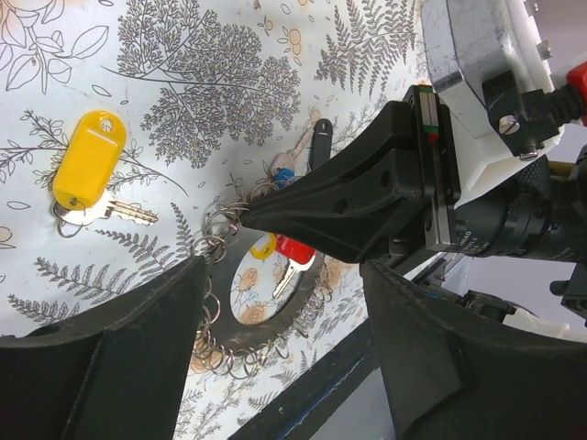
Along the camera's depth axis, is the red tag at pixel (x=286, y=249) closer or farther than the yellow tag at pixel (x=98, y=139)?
Farther.
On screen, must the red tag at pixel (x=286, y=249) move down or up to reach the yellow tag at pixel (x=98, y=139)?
Up.
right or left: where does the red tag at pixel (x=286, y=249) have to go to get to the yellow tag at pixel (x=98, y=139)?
Left.
